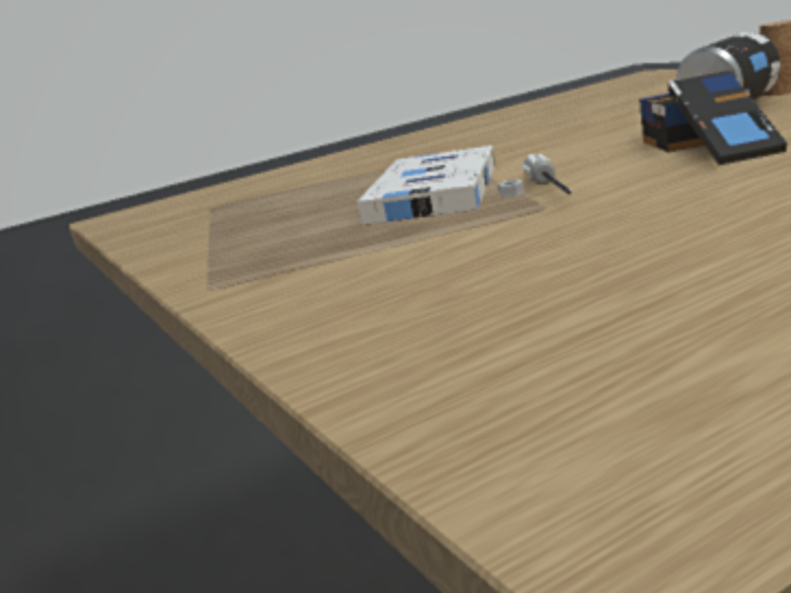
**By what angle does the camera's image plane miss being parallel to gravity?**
Approximately 19 deg

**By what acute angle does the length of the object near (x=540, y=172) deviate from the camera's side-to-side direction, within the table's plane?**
Approximately 86 deg

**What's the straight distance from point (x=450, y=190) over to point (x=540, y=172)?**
Approximately 9 centimetres

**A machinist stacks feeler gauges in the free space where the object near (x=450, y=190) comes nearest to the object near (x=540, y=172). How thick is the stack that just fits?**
Approximately 3 centimetres

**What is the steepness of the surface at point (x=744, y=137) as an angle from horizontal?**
Approximately 27 deg

